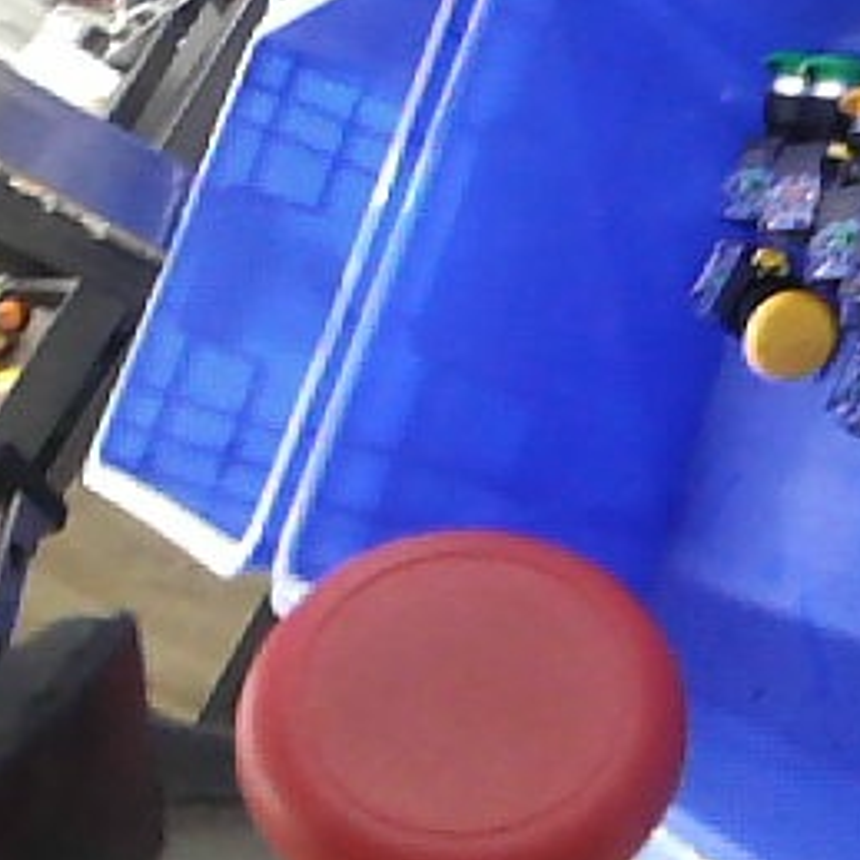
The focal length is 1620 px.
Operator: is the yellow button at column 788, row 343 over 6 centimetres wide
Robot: no
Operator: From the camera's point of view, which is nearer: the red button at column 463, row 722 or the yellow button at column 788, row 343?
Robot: red button
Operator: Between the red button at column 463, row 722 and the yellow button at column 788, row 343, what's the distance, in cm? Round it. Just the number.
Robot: 50
